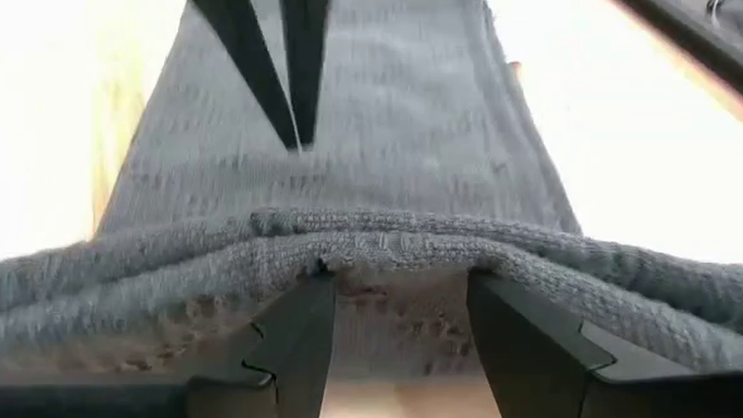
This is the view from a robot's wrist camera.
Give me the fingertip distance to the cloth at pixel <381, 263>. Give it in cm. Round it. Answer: 1 cm
